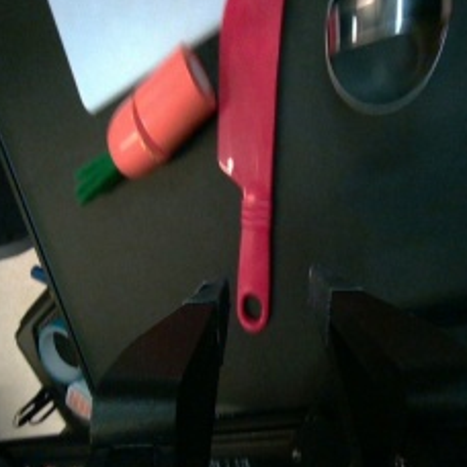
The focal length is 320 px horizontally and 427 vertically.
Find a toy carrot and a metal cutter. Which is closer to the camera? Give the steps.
Toy carrot: at (154, 115), depth ~ 19.9 cm
Metal cutter: at (390, 39), depth ~ 17.1 cm
Comparison: 17.1 < 19.9
Answer: metal cutter
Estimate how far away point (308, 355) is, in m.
0.239
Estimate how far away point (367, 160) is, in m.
0.194
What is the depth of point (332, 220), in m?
0.209
